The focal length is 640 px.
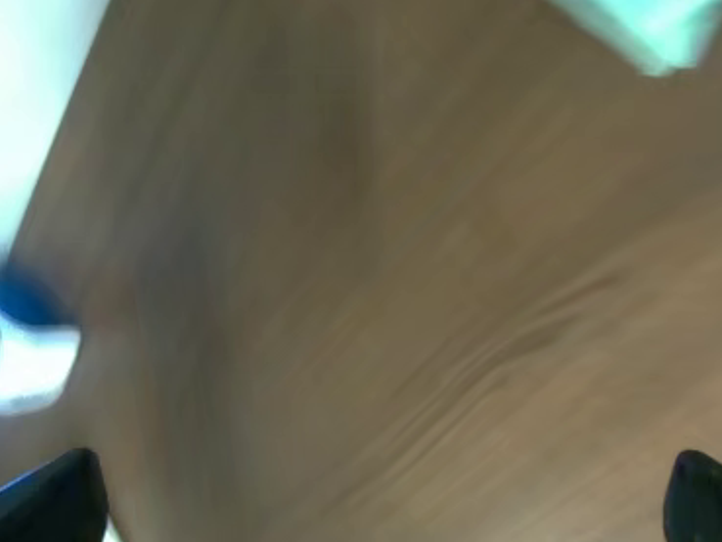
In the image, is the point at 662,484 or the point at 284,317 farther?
the point at 284,317

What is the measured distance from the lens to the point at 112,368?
58.7 centimetres

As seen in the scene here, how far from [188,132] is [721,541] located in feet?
1.519

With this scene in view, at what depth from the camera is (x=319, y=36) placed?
404 millimetres

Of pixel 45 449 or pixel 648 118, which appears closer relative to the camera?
pixel 648 118

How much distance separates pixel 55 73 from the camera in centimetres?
51.9

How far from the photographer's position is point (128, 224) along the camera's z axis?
0.541 meters

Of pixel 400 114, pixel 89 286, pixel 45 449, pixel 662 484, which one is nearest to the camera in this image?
pixel 662 484

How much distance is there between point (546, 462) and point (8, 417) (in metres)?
0.602

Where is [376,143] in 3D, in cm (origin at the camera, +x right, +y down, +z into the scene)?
(1.0, -7.9, 39.4)

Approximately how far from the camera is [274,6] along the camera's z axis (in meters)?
0.420

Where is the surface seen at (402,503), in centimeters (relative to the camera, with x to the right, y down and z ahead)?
(2.8, 15.7, 43.1)

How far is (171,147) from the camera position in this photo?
1.632 ft

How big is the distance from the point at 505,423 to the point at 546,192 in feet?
0.456

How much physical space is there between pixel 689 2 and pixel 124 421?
54.7 cm

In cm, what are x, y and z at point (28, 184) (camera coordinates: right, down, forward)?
(-31.0, -8.1, 59.6)

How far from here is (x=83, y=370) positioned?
61.4 centimetres

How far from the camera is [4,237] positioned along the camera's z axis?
0.628 meters

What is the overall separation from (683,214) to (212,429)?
0.388 metres

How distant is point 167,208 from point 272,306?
126 millimetres

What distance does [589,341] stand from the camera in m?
0.342

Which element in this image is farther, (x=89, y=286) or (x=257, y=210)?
(x=89, y=286)

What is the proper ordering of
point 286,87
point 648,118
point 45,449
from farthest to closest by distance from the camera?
point 45,449
point 286,87
point 648,118
